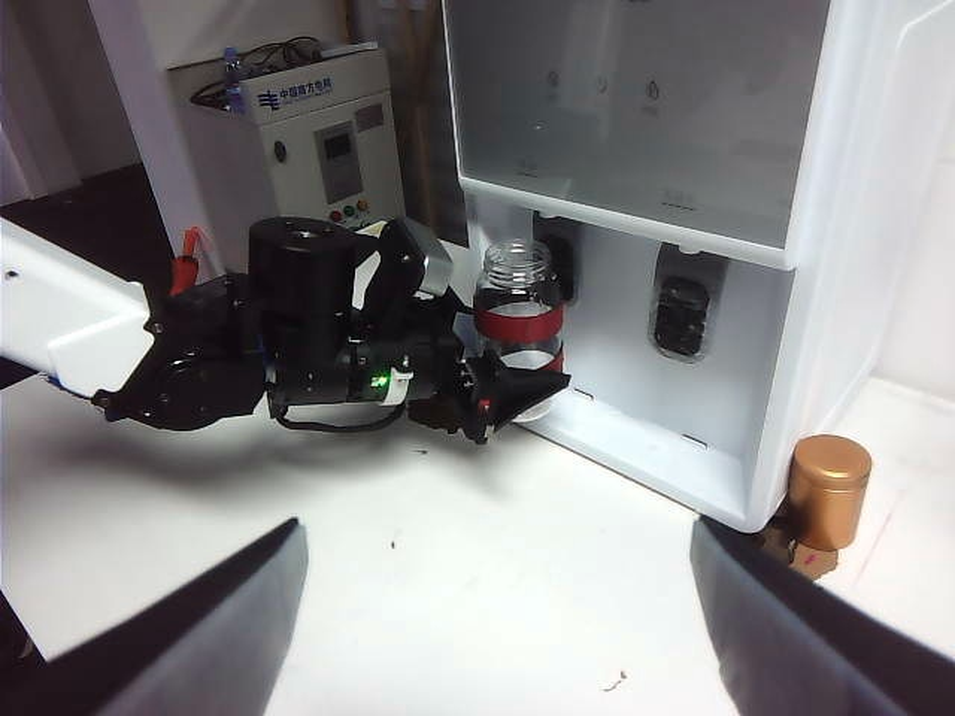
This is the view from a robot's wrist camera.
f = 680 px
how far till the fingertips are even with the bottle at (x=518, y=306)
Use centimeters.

About 34.4 centimeters along the axis.

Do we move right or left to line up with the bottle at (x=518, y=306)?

I'm going with right.

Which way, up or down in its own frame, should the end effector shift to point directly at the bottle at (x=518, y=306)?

It's down in the gripper's frame.

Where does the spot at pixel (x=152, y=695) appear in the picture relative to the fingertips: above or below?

In the picture, the spot at pixel (x=152, y=695) is below the fingertips.

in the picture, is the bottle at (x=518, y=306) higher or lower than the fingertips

In the picture, the bottle at (x=518, y=306) appears higher than the fingertips.

